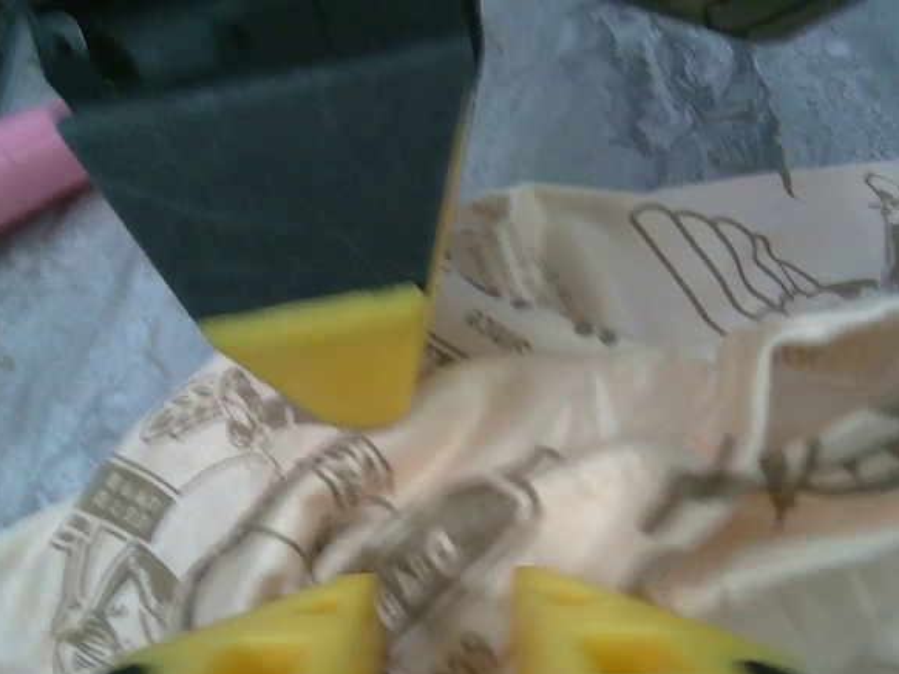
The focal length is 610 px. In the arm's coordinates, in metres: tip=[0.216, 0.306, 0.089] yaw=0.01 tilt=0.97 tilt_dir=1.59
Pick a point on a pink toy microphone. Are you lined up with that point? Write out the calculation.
Pink toy microphone: pixel (8, 166)
Going straight down, the gripper lands at: (451, 647)
Gap right in the image ≈ -0.150 m
Gap up in the image ≈ 0.155 m
Image right, in the arm's axes = (cos(yaw), sin(yaw)) = (cos(0.01), sin(0.01)) = (1.000, 0.010)
Image up, in the arm's axes = (-sin(yaw), cos(yaw)) = (-0.010, 1.000)
Move = gap right × image right + gap up × image up = -0.150 × (1.000, 0.010) + 0.155 × (-0.010, 1.000) = (-0.152, 0.153) m
Goal = tip + move = (0.216, 0.306) + (-0.152, 0.153) = (0.064, 0.459) m
Length of the move = √((-0.152)² + 0.153²) = 0.216 m
Lined up (within 0.02 m)? 0.216 ≥ 0.02, so no
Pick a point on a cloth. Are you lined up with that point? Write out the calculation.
Cloth: pixel (691, 331)
Going straight down, the gripper lands at: (451, 647)
Gap right in the image ≈ 0.080 m
Gap up in the image ≈ 0.091 m
Image right, in the arm's axes = (cos(yaw), sin(yaw)) = (cos(0.01), sin(0.01)) = (1.000, 0.010)
Image up, in the arm's axes = (-sin(yaw), cos(yaw)) = (-0.010, 1.000)
Move = gap right × image right + gap up × image up = 0.080 × (1.000, 0.010) + 0.091 × (-0.010, 1.000) = (0.079, 0.092) m
Goal = tip + move = (0.216, 0.306) + (0.079, 0.092) = (0.295, 0.398) m
Length of the move = √(0.079² + 0.092²) = 0.121 m
Lined up (within 0.02 m)? 0.121 ≥ 0.02, so no
